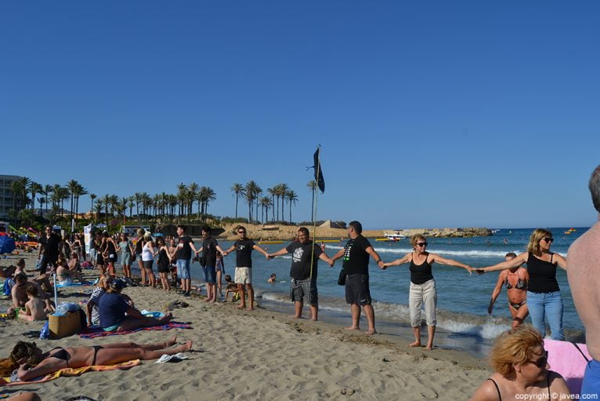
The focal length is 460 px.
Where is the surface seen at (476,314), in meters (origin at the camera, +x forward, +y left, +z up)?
(11.53, -4.45, -2.86)

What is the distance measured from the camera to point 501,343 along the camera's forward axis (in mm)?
2668

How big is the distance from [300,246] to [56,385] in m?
5.14

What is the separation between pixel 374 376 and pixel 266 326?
358 cm

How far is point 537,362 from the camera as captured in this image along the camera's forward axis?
8.46ft

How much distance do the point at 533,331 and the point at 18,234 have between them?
171 ft

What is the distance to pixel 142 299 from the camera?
476 inches

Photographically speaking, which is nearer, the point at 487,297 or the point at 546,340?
the point at 546,340

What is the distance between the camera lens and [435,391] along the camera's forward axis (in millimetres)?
5008

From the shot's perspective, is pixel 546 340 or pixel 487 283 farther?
pixel 487 283

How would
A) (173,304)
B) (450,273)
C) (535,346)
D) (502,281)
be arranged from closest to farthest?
(535,346), (502,281), (173,304), (450,273)

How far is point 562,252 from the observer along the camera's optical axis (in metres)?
42.5

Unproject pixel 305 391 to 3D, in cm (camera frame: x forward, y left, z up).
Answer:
(494, -5, -205)

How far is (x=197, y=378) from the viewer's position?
17.4 feet

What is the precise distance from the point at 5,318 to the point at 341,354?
22.0 ft

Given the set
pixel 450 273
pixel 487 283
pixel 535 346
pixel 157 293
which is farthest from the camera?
pixel 450 273

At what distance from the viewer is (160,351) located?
6.18 metres

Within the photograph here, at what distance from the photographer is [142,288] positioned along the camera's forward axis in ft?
47.6

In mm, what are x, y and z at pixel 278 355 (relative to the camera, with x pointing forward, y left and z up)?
(6438, 303, -2181)

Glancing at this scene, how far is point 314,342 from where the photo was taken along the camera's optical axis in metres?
7.29

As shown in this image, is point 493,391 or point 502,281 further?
point 502,281

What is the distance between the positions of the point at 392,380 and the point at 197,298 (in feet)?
26.9

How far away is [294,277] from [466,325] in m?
4.01
